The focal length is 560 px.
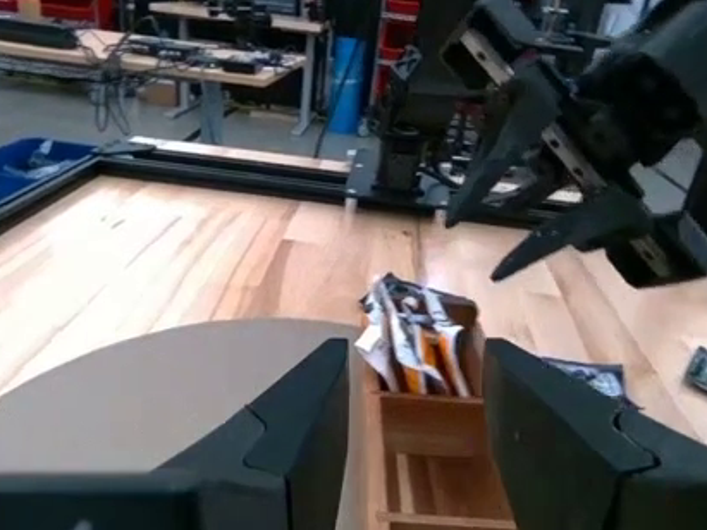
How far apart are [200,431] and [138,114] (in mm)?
3805

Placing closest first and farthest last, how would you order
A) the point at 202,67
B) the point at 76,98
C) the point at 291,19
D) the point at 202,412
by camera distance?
1. the point at 202,412
2. the point at 202,67
3. the point at 291,19
4. the point at 76,98

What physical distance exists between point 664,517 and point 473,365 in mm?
282

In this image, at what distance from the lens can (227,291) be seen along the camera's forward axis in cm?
46.6

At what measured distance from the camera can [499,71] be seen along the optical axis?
0.973 feet

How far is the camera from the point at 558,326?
1.542ft

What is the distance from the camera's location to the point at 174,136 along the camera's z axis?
3.47 m

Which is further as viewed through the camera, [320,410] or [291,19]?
[291,19]

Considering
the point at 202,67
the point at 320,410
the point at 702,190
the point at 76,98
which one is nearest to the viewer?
the point at 320,410

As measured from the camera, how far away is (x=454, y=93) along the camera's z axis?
593 millimetres

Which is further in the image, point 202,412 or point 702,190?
point 702,190

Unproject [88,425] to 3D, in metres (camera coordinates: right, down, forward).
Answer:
(-0.147, 0.089, 0.311)

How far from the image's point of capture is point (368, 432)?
0.858ft

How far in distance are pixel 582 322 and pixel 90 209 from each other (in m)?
0.49

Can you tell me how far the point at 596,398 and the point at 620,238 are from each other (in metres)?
0.24

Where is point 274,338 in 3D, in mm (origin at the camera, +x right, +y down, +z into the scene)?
(-58, 54, 410)

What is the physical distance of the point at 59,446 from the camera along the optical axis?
0.971ft

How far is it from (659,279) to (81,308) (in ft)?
1.28

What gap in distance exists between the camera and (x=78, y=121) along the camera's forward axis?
338.5cm

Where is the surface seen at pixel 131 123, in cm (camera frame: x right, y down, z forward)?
(-140.7, -90.1, 356.8)

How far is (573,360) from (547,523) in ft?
1.25

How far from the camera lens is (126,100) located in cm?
386.5

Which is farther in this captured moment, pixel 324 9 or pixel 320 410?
pixel 324 9
